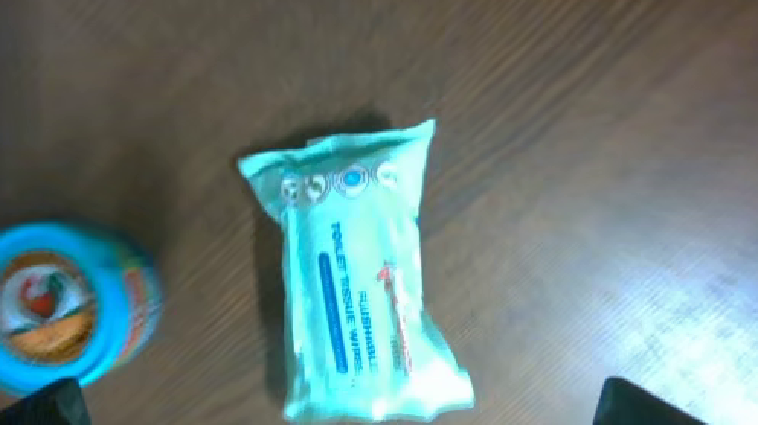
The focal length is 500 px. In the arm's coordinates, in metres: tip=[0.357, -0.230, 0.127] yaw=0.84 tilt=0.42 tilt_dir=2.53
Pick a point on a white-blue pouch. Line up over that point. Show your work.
White-blue pouch: pixel (372, 370)
Spot straight below the gripper: (357, 307)
Error right in the image ≈ 0.006 m
Error up in the image ≈ -0.025 m
Image right, in the arm's axes = (cos(yaw), sin(yaw)) = (cos(0.84), sin(0.84)) = (0.667, 0.745)
Image up, in the arm's axes = (-sin(yaw), cos(yaw)) = (-0.745, 0.667)
Move = error right × image right + error up × image up = 0.006 × (0.667, 0.745) + (-0.025) × (-0.745, 0.667) = (0.023, -0.012) m
New position = tip + move = (0.357, -0.230) + (0.023, -0.012) = (0.380, -0.242) m
Length of the move = √(0.023² + (-0.012)²) = 0.026 m
Already lined up (within 0.02 m)? 0.026 ≥ 0.02, so no
